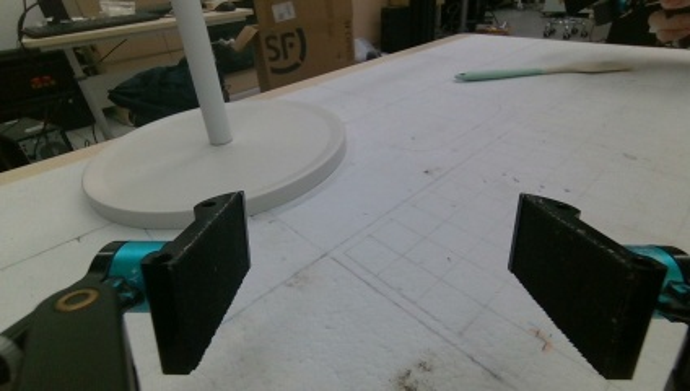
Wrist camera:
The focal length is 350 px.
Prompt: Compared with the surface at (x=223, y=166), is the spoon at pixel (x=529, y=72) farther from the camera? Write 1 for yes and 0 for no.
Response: 1

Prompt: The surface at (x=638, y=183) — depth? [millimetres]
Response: Roughly 230 mm.

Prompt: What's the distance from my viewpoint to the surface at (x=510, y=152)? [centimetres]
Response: Roughly 27.9 cm.

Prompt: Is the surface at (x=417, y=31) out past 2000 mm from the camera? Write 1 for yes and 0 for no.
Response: 1

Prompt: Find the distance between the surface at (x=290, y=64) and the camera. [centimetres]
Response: Roughly 177.3 cm.

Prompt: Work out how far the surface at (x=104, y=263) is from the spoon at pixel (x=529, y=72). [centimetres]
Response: Roughly 50.8 cm.

